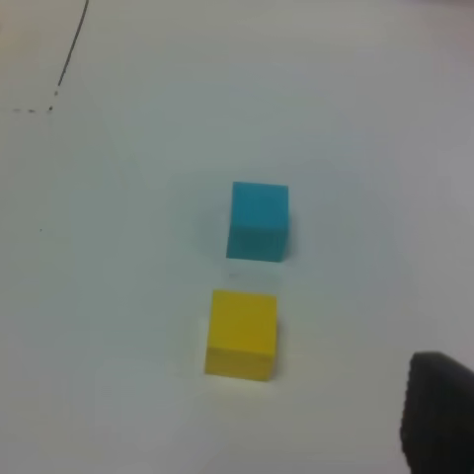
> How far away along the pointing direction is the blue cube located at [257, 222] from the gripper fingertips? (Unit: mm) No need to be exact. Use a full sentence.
The approach-axis offset between the TCP and the blue cube located at [257, 222] is 276 millimetres.
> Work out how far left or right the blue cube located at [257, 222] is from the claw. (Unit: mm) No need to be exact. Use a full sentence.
The arm's lateral step to align the jaws with the blue cube located at [257, 222] is 66 millimetres to the right.
